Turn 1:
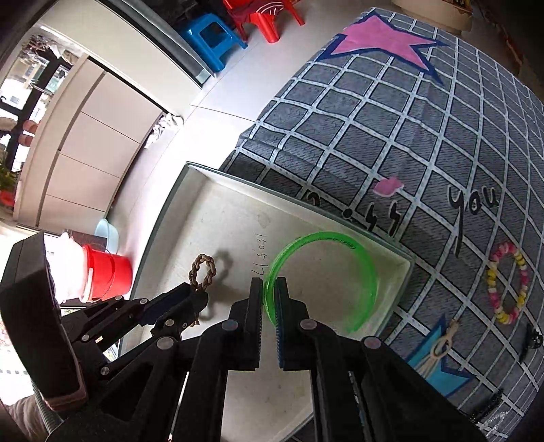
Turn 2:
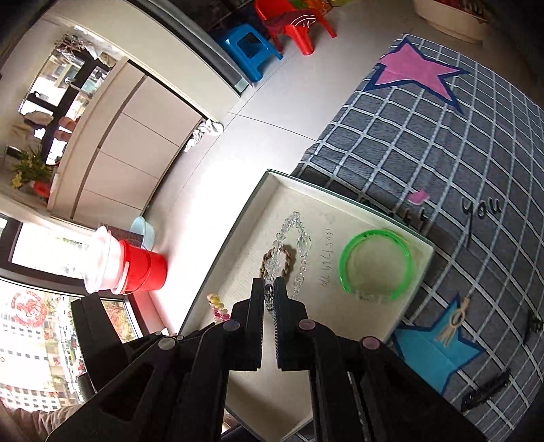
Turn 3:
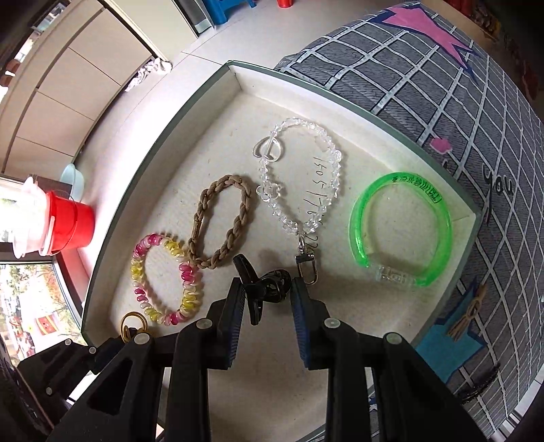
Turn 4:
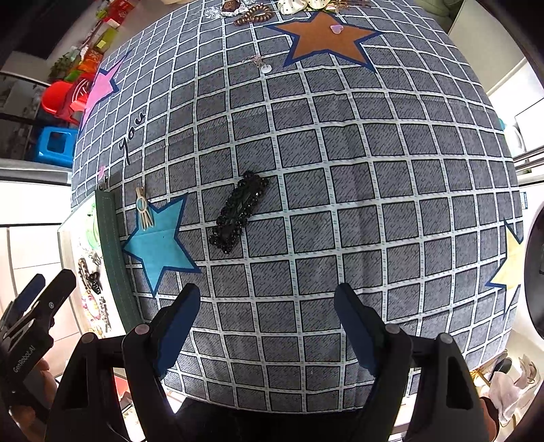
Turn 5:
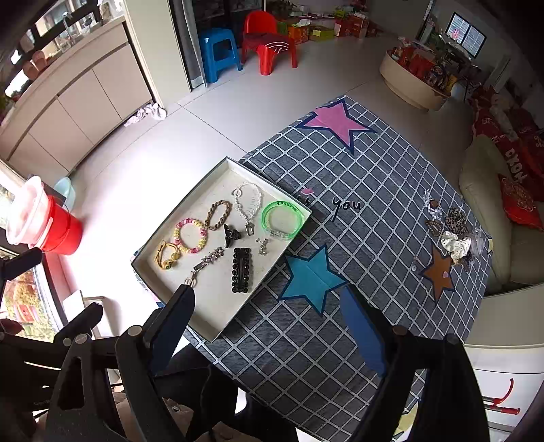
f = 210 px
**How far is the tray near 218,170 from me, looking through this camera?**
40.9 cm

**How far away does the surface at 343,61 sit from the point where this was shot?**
156.3 cm

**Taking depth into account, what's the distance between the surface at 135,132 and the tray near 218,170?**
129.7 cm

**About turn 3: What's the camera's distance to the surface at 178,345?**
6.1 cm

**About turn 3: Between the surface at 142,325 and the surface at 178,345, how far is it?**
12.6 cm

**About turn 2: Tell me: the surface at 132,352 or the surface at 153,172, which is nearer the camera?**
The surface at 132,352

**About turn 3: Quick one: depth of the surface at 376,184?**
10.9 cm

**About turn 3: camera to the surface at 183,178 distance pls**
14.9 cm

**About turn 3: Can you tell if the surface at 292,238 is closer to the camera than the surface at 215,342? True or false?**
False

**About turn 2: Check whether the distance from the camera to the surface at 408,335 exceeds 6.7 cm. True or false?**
True

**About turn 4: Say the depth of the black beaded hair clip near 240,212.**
19.0 cm

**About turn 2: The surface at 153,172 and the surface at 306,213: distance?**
147.2 cm

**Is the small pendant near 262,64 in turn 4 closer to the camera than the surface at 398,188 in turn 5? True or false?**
True

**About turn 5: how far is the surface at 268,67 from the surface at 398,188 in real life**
155.8 cm

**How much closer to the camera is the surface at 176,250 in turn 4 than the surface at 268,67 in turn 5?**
110.9 cm

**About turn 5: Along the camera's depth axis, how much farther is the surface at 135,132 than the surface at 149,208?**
16.9 cm

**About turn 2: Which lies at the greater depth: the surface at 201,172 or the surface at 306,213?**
The surface at 201,172

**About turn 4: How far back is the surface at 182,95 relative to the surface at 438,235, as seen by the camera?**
6.1 cm

